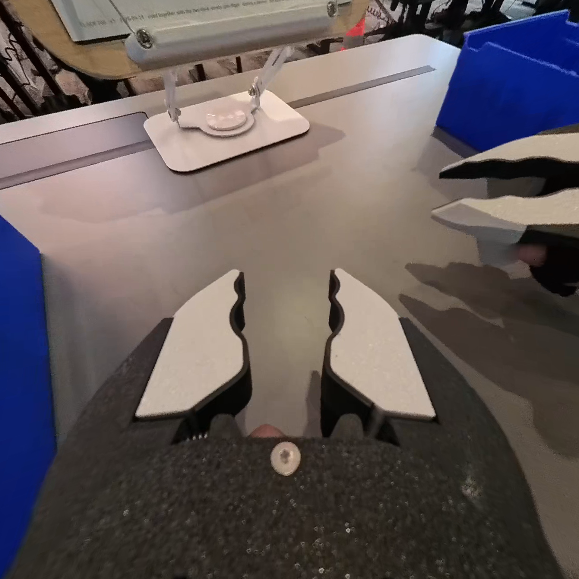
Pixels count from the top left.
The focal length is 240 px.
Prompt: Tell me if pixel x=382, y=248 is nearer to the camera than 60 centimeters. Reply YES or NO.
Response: YES

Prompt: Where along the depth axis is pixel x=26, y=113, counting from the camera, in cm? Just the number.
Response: 177.2

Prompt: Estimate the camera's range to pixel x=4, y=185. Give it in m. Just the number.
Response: 0.313

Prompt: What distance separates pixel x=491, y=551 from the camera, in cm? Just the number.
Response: 3.8

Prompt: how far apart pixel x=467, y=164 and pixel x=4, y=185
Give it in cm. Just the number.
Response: 51.7

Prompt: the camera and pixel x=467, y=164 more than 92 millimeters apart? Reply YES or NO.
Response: YES

